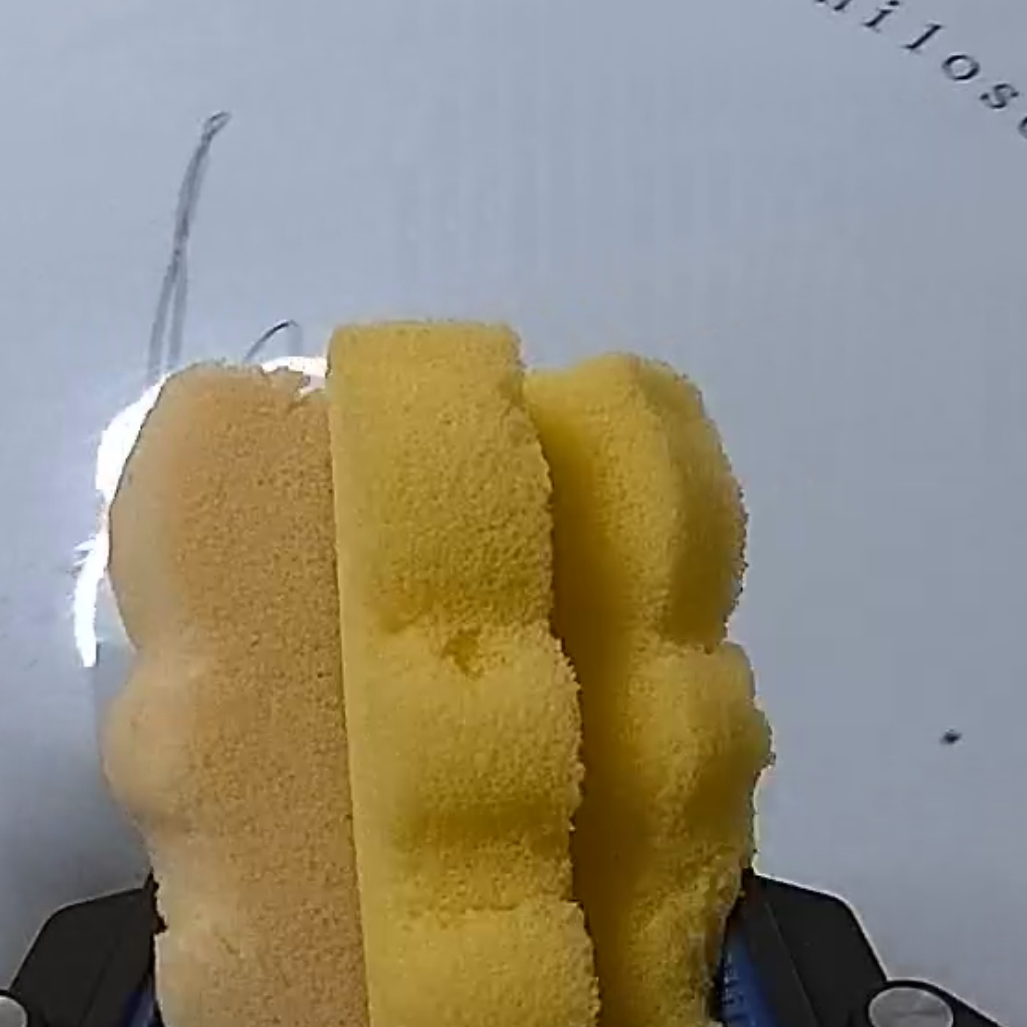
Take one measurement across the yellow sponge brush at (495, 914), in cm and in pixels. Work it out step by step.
Physical size ~ 1.6 cm
Edges: (361, 923), (577, 909)
Size in the image = sqrt((577 - 361)**2 + (923 - 909)**2) = 216 px
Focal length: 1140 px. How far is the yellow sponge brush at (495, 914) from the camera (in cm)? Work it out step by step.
Distance = focal length * physical size / size in the image = 1140 * 1.6 / 216 = 8.4 cm
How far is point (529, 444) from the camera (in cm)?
8.8
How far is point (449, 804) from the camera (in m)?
0.08
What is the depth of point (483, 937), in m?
0.08
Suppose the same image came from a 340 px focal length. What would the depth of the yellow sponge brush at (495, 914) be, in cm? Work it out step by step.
Distance = focal length * physical size / size in the image = 340 * 1.6 / 216 = 2.5 cm
